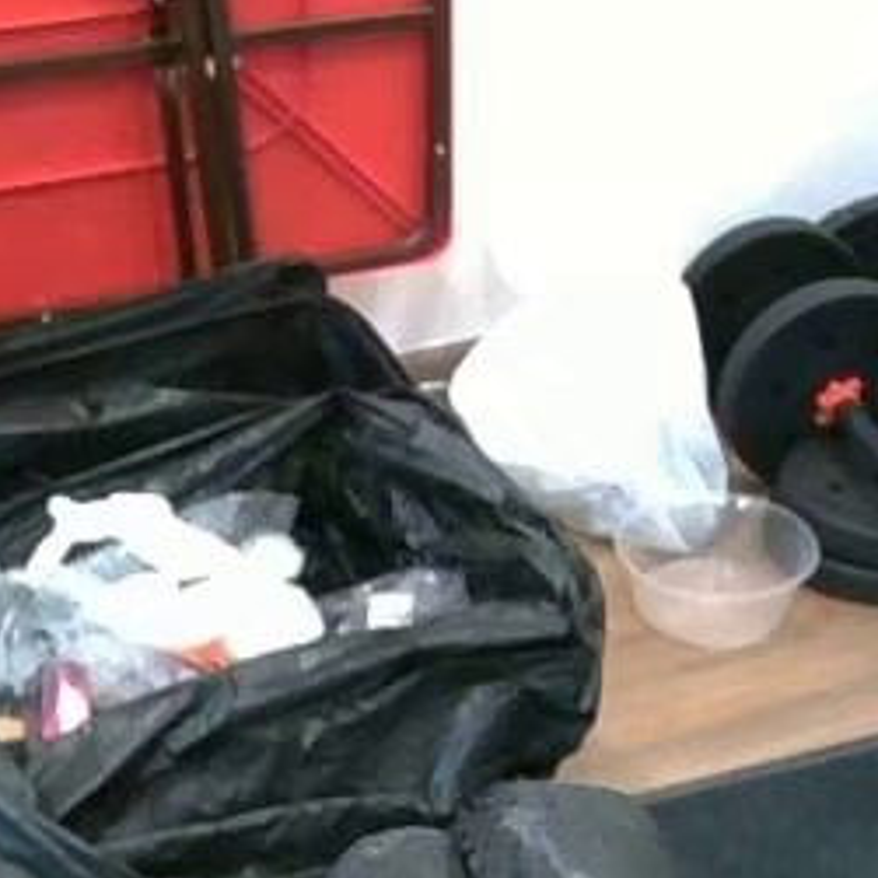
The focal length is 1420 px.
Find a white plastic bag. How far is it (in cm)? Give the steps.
Pixel: (582, 386)
Opposite edges: (559, 289), (611, 531)
Apparent span = sqrt((611 - 559)^2 + (531 - 289)^2) = 248 px
Real span ≈ 22.6 cm
Distance = focal length * real span / apparent span = 1420 * 22.6 / 248 = 129.4 cm
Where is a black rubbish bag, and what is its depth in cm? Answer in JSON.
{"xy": [124, 865], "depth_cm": 72.1}
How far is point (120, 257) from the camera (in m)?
1.265
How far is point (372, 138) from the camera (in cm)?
129.7
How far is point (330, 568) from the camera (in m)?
0.969
